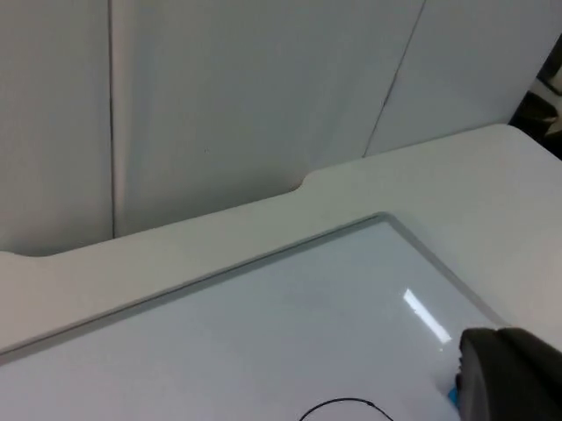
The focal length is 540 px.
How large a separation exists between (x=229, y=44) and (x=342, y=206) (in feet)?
0.943

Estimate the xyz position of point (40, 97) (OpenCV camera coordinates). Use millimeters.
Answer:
(-219, -110, 489)

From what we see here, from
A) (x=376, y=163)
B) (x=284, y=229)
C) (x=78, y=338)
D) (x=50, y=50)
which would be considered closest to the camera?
(x=50, y=50)

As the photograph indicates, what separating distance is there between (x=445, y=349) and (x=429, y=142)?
0.446m

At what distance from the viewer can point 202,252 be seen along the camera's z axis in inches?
24.88

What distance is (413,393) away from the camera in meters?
0.547

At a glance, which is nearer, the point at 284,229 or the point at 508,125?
the point at 284,229

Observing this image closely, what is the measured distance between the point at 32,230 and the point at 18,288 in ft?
0.251

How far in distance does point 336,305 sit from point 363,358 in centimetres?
6.9

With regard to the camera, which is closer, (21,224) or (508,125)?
(21,224)

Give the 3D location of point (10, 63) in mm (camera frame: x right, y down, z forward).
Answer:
(-228, -130, 452)

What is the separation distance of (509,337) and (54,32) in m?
0.455

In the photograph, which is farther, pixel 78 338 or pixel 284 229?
pixel 284 229

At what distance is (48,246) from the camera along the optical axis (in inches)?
24.53

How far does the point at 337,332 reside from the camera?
582mm

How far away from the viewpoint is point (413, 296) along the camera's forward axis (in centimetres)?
64.6

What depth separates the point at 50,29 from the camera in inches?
17.75

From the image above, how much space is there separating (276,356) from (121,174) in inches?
10.49

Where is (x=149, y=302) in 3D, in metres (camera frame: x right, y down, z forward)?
(-0.140, 0.085, 0.560)

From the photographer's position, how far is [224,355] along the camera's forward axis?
0.532 meters

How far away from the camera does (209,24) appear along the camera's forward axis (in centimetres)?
53.2

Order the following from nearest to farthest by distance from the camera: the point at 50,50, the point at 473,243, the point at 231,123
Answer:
the point at 50,50
the point at 231,123
the point at 473,243

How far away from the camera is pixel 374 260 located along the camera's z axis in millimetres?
678
